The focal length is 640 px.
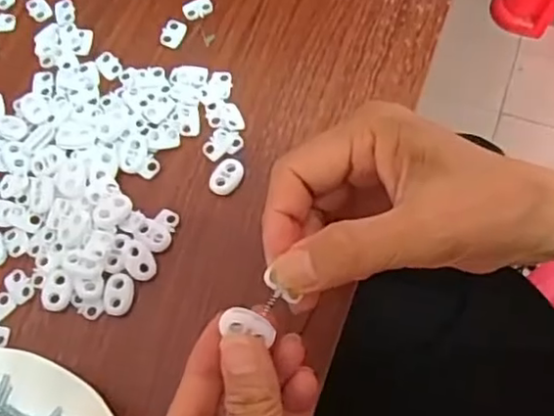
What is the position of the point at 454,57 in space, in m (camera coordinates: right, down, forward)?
(0.285, -0.241, 1.032)

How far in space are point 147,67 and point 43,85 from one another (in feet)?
0.214

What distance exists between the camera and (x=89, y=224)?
1.145 ft

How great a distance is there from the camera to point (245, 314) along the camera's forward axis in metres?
0.247

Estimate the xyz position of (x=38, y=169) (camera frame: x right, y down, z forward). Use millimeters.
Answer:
(-137, -22, 368)

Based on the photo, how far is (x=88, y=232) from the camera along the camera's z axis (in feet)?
1.140

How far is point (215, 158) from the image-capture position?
37.2 centimetres

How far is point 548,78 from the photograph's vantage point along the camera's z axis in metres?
1.023

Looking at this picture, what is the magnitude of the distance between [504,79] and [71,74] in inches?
31.56

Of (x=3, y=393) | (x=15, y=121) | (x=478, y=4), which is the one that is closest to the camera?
(x=3, y=393)

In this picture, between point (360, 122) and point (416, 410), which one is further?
point (416, 410)

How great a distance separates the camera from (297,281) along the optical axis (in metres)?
0.245

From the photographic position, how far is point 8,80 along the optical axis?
15.69 inches

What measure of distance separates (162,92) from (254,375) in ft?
0.683

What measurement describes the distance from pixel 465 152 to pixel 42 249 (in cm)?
23.2

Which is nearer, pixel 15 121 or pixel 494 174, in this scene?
pixel 494 174

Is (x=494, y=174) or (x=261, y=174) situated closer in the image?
(x=494, y=174)

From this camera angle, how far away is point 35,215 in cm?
36.1

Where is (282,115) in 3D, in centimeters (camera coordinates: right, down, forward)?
(0.3, -5.5, 38.3)

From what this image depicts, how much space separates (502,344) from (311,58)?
0.747 ft

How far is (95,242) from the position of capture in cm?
34.5

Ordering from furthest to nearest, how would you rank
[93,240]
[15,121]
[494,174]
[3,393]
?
[15,121]
[93,240]
[3,393]
[494,174]

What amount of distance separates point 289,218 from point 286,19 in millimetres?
197
